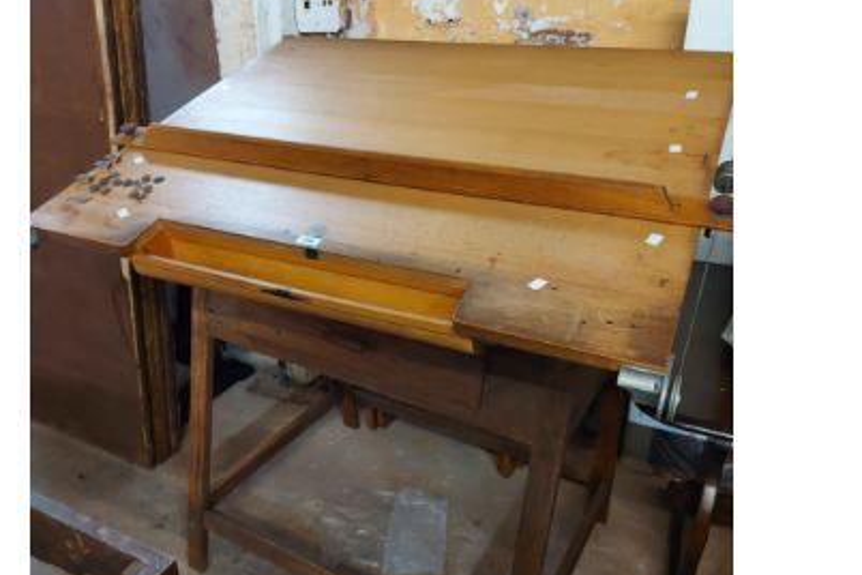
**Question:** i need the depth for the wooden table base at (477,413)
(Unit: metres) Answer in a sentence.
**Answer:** In camera coordinates, the wooden table base at (477,413) has a depth of 1.64 m.

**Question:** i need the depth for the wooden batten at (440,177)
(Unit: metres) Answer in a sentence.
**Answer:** In camera coordinates, the wooden batten at (440,177) has a depth of 1.64 m.

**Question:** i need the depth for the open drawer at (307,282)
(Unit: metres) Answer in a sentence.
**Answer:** In camera coordinates, the open drawer at (307,282) has a depth of 1.60 m.

